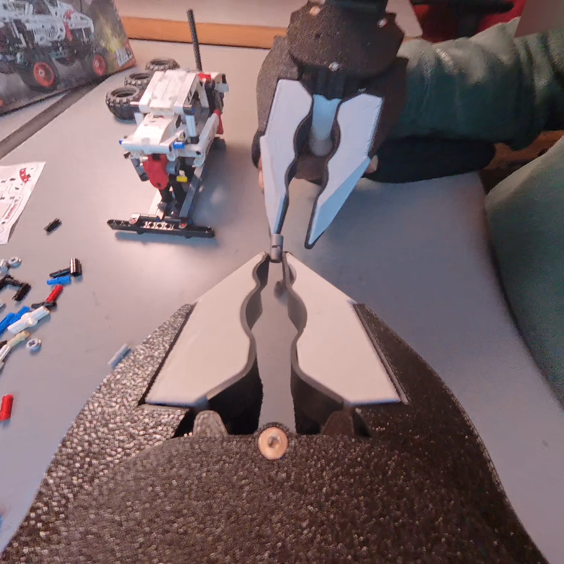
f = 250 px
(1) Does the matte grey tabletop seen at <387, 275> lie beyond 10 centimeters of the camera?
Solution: Yes
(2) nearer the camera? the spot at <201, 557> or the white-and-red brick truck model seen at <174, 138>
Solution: spot at <201, 557>
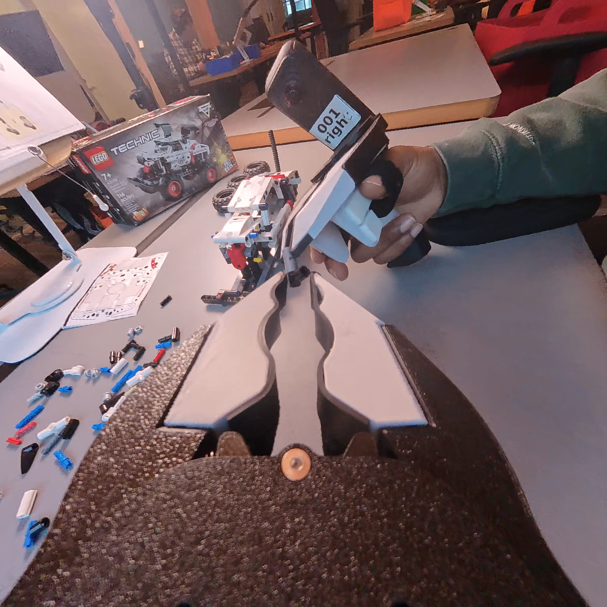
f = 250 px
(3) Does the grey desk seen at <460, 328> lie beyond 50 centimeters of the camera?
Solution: No
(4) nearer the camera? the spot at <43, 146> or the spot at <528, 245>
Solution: spot at <528, 245>
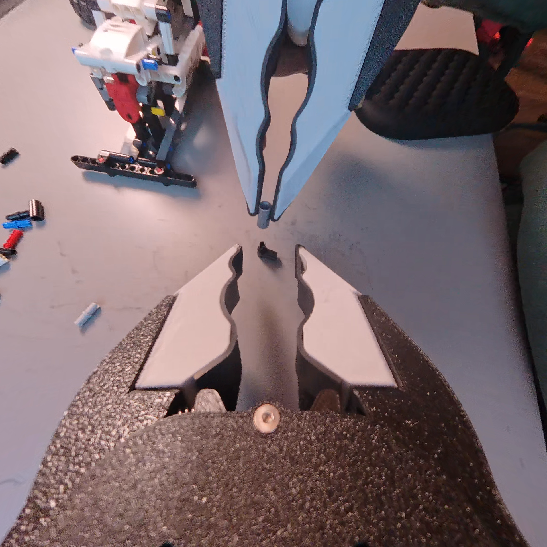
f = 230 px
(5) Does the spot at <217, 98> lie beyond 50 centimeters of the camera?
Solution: No
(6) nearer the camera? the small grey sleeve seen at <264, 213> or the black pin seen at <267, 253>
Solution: small grey sleeve
